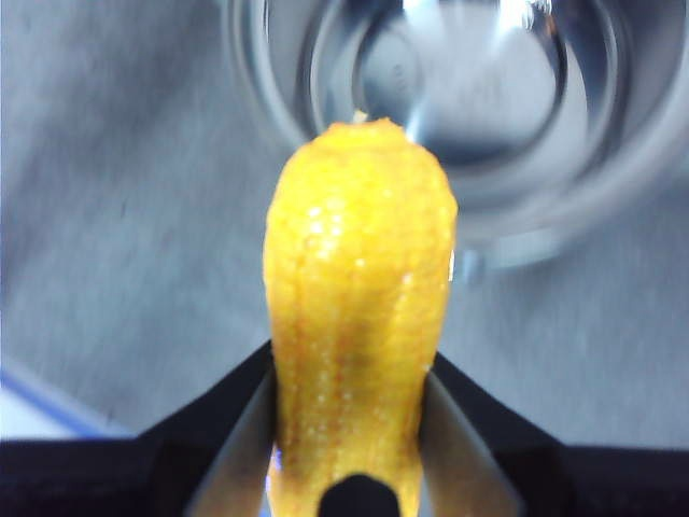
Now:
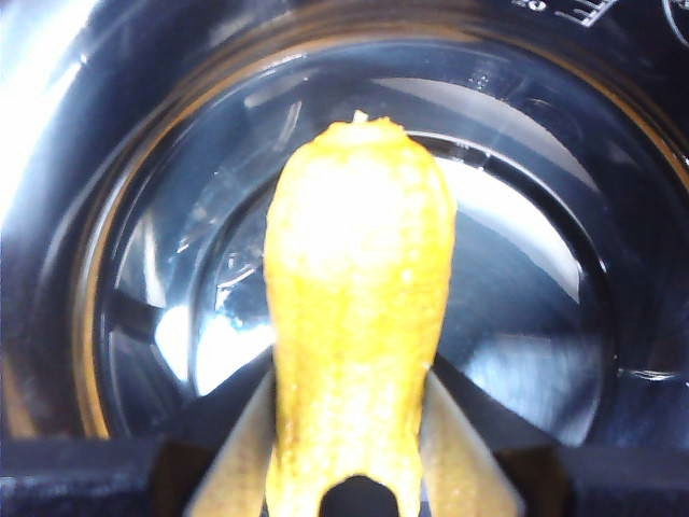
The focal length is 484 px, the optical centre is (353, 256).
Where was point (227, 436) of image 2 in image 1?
on the gripper
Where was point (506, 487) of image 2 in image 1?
on the gripper
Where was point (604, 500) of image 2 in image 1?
on the gripper
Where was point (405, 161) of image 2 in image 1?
moved
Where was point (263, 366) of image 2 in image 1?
on the gripper
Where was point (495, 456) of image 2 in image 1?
on the gripper
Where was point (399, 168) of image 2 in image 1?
moved
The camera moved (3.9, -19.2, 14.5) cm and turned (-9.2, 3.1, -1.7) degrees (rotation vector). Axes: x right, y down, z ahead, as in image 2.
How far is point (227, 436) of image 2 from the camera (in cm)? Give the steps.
Match in image 1: it moves with the camera, so can't triangulate
Depth ≈ 7.8 cm
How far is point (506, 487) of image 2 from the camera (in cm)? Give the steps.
Match in image 1: it moves with the camera, so can't triangulate
Depth ≈ 5.9 cm
